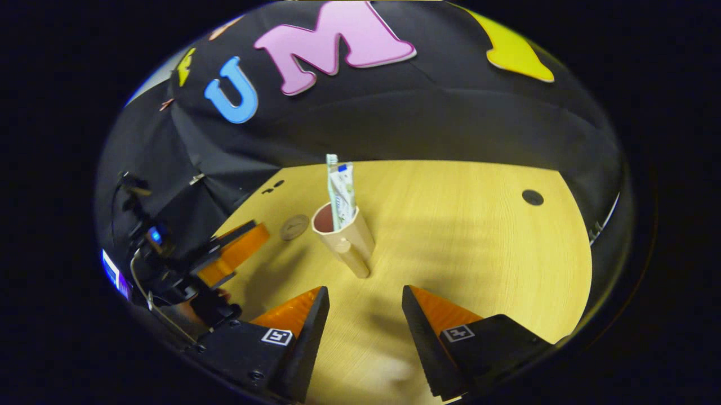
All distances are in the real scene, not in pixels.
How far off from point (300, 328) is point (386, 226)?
0.28 meters

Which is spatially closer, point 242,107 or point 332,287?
point 332,287

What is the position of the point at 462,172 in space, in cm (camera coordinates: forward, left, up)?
(39.6, -25.3, 9.9)

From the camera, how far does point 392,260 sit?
10.99 inches

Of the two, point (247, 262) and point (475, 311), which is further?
point (247, 262)

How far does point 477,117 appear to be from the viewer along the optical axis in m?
0.29

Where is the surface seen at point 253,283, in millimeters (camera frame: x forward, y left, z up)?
(322, 244, -196)

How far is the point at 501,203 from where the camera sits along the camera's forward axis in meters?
0.28

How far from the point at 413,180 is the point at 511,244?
0.950 feet

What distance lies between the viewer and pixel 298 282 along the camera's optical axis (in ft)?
0.97

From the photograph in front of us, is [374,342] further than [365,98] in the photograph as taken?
No

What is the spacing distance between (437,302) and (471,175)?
1.261 feet

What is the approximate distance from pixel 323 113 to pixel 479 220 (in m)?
0.48

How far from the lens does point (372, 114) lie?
393 mm

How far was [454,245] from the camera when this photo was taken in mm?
259

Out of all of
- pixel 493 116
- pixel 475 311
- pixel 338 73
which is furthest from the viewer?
pixel 338 73

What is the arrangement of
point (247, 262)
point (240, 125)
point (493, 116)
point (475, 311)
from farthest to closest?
point (240, 125) > point (247, 262) > point (493, 116) > point (475, 311)

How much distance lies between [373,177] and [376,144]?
11.1 cm

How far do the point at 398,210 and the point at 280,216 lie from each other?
36.1 cm

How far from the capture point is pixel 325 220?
28.8 centimetres

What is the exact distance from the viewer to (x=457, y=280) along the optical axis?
21.2 cm

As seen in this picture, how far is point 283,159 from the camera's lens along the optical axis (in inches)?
28.61

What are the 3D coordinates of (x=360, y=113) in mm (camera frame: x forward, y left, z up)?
(401, 4, 267)
